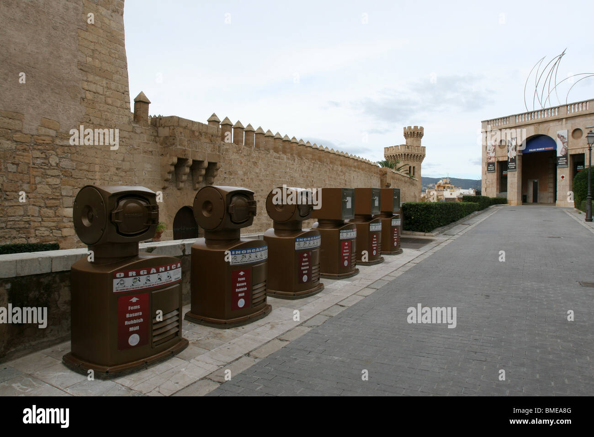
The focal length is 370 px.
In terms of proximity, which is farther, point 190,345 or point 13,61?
point 13,61

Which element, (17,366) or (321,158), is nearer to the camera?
(17,366)

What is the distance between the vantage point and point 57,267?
436 cm

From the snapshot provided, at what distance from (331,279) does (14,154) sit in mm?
8071

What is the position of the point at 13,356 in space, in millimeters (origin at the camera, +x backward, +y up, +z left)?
(-4020, -1484, 3060)

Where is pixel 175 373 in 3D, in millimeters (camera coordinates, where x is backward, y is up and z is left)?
(-3877, -1612, 1266)

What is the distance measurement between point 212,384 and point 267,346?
106 centimetres

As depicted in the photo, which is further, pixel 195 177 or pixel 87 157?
pixel 195 177

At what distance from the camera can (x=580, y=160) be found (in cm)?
3803

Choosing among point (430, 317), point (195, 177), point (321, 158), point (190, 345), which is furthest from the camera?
point (321, 158)

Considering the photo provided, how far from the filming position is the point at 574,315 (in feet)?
19.2

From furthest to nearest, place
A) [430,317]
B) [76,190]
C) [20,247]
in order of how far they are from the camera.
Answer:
[76,190] → [20,247] → [430,317]

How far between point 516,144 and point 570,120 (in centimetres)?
509

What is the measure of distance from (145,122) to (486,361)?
11437mm

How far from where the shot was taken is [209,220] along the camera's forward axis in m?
5.35

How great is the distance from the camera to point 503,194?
4450cm

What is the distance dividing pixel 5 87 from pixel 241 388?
9.36 m

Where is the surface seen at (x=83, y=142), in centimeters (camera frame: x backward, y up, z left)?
(-1036, 211, 592)

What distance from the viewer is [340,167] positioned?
2505cm

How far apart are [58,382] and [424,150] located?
54660 millimetres

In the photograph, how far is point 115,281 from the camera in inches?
147

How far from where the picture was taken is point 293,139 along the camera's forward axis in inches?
778

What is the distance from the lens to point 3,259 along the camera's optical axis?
390cm
